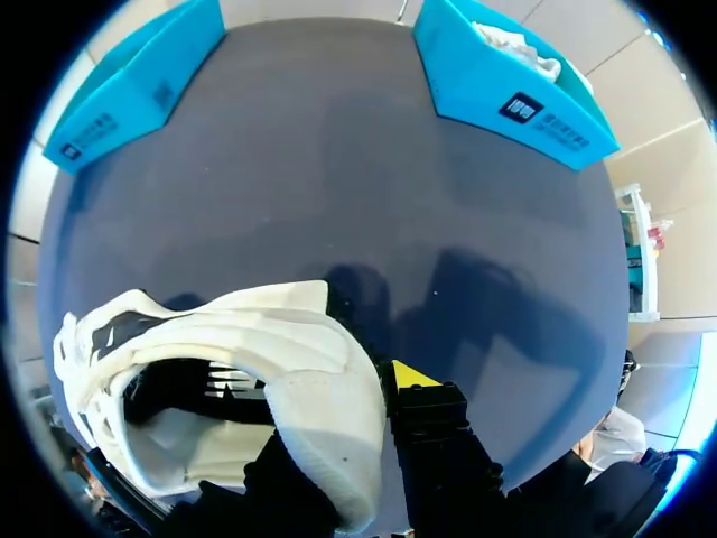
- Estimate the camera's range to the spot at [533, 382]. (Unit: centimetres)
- About 26.5 cm
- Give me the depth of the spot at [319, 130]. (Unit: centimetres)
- About 23.3 cm
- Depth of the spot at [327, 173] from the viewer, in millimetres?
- About 230 mm
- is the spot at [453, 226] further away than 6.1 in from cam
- Yes
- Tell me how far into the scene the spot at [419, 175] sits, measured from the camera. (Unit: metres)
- About 0.251 m
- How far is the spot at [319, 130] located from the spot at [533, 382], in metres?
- About 0.446 m
